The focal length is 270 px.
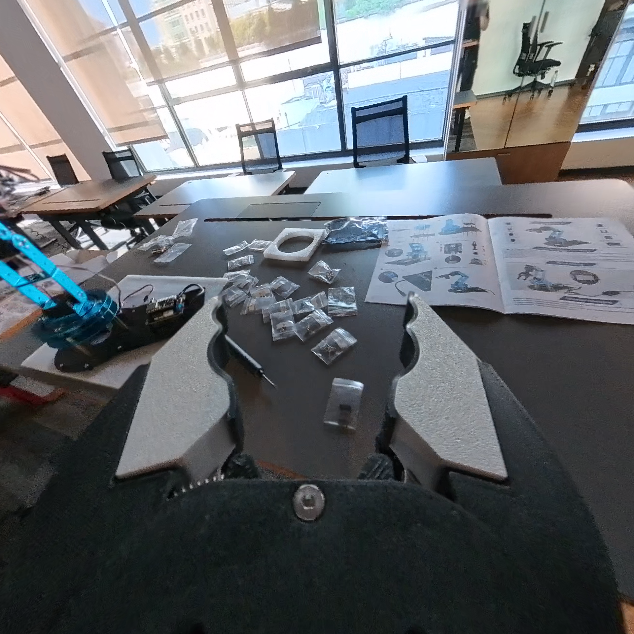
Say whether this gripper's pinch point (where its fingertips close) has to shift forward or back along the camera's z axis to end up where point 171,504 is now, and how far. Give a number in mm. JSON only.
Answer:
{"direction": "back", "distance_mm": 103}

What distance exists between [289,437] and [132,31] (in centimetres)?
512.3

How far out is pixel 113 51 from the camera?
3.36m

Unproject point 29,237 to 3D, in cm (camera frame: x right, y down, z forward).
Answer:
(-439.3, -120.9, 406.5)

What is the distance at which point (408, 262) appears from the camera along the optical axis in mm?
517

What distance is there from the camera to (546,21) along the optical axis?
1.85m

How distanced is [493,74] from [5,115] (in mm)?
7209

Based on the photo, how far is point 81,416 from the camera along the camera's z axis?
1695 millimetres

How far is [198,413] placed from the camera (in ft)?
0.23

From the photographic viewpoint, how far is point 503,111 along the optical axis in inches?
88.36

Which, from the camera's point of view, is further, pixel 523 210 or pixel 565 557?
pixel 523 210

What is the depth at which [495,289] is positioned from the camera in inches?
16.65

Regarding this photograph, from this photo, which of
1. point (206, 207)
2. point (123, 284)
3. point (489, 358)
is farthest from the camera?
point (206, 207)

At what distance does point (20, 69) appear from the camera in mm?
3694

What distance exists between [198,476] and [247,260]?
1.980 feet

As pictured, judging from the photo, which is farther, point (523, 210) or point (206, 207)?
point (206, 207)

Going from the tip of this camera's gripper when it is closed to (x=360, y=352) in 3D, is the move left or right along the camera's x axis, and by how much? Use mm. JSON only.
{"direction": "right", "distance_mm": 65}

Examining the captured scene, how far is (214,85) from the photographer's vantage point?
3.40 meters

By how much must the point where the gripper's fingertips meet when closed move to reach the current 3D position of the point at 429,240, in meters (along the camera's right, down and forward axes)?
(0.232, -0.143, 0.394)

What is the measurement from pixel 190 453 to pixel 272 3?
13.777 ft

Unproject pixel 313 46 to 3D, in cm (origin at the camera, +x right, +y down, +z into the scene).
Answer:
(-3.4, -289.0, 284.4)

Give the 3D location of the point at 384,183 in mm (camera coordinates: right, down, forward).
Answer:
(449, -892, 1777)

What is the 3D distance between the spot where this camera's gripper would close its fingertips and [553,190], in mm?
754

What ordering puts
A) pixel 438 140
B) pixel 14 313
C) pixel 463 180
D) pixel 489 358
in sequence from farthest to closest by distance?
pixel 438 140 > pixel 463 180 > pixel 14 313 > pixel 489 358

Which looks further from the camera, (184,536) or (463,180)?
(463,180)

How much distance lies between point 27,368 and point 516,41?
327.5 centimetres
